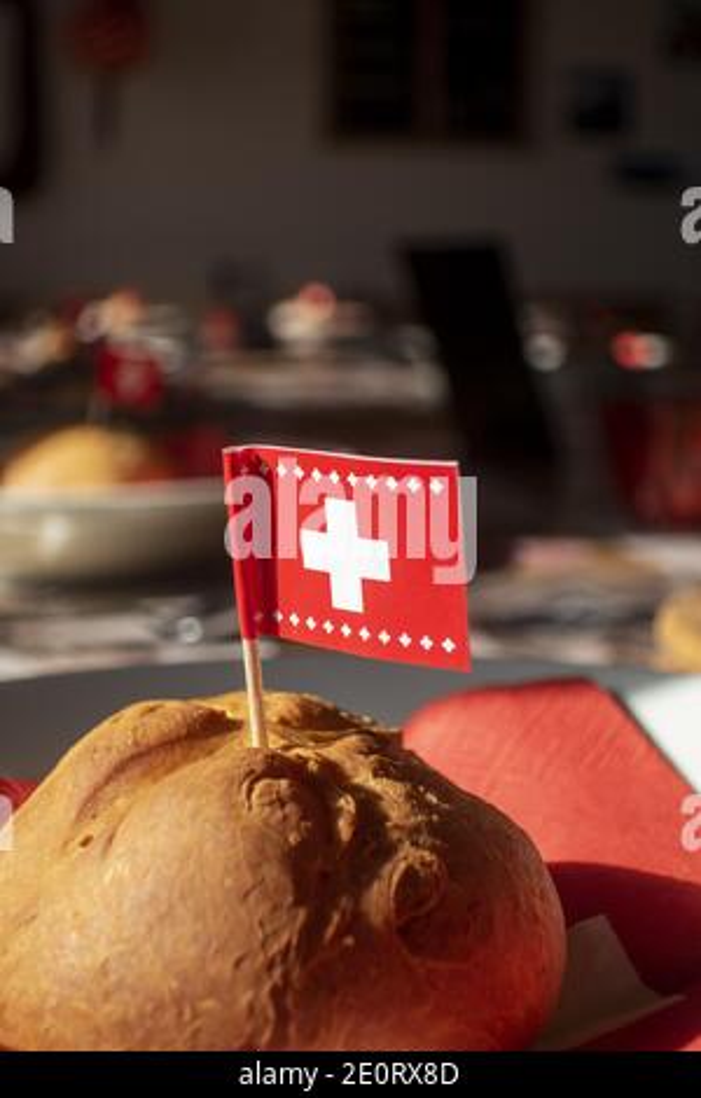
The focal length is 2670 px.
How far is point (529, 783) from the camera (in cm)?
45.7
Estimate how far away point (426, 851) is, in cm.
37.6
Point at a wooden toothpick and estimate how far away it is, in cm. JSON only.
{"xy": [255, 695], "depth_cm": 38.6}
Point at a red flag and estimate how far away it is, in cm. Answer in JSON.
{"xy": [349, 552], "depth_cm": 39.4}
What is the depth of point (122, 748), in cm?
38.9
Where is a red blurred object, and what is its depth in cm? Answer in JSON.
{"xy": [129, 377], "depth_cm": 90.9}
